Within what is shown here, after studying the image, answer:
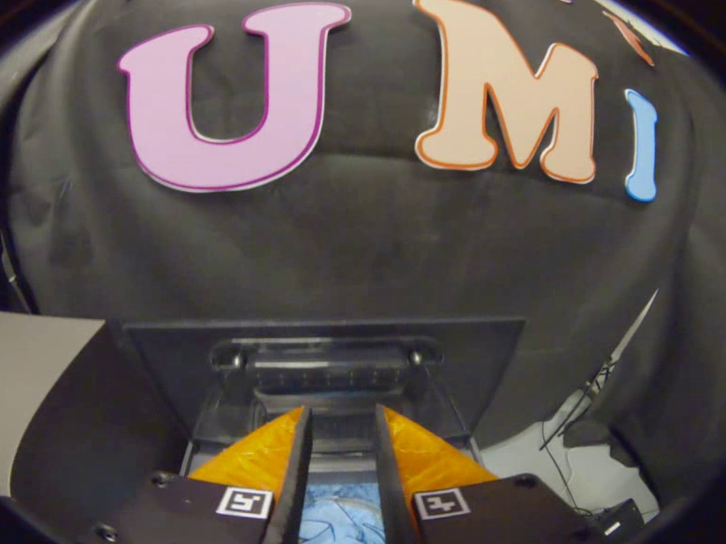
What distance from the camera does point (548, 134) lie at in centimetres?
31.8

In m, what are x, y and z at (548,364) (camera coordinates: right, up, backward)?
(0.444, -0.240, -0.597)

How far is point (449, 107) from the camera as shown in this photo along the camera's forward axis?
0.28 metres

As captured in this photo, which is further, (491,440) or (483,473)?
(491,440)

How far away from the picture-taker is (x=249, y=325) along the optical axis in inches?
8.61

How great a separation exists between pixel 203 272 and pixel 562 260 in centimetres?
58.0

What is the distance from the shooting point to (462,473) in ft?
0.25

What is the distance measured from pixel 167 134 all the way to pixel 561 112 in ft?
1.70

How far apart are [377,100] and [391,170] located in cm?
9.9

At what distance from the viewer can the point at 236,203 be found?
1.176ft

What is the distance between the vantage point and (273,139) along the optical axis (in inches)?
12.18

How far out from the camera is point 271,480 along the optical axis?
0.07m

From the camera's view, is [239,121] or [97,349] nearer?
[97,349]

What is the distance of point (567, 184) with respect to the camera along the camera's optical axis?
0.37m

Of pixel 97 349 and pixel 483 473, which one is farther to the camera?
pixel 97 349

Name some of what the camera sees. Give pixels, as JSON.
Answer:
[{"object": "washing machine", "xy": [347, 431]}]

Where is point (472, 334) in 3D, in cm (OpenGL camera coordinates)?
(9.2, -5.9, -24.1)

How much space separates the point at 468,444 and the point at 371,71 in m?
0.52
